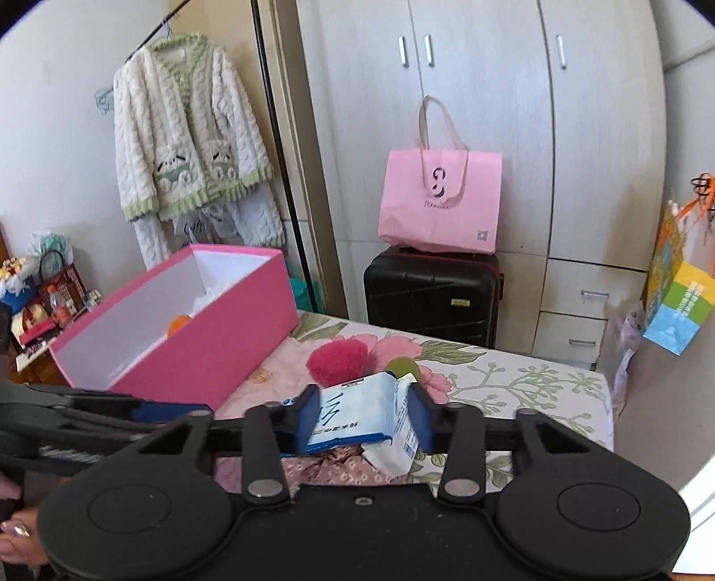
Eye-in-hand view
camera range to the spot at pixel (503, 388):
317 mm
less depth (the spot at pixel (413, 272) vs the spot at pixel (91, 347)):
the spot at pixel (91, 347)
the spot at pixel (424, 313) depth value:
860 mm
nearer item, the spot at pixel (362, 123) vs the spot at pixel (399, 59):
the spot at pixel (399, 59)
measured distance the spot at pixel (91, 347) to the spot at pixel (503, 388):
516 mm
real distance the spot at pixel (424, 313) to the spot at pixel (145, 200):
888 mm
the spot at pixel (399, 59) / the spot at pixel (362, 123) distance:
230 mm
